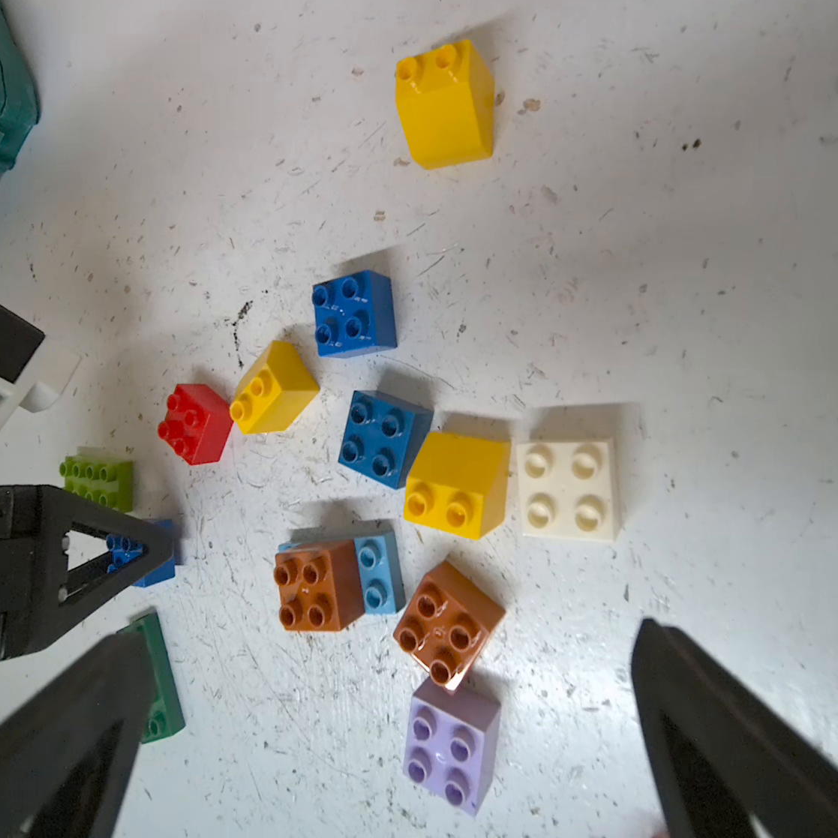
Say how the jaws should travel, in their own frame, to arrive at the lilac brick seen at <452, 736>. (Unit: m) Just the number. Count left and up and forward as positive.
(-0.026, -0.111, 0.052)

The white lego brick seen at <562, 470>: still ahead of the fingertips after they advance 0.06 metres in the direction they face?
Yes

The white lego brick seen at <562, 470> — left of the gripper or not?
No

